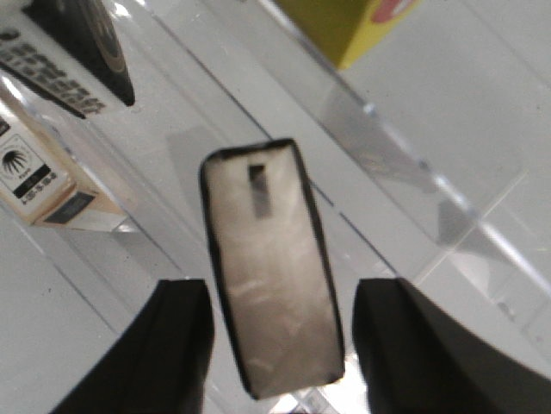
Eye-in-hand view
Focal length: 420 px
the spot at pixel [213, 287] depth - 24.1cm
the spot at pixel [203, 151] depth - 24.9cm
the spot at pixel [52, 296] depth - 23.6cm
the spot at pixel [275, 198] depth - 9.4cm
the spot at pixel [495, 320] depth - 24.9cm
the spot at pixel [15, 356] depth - 23.1cm
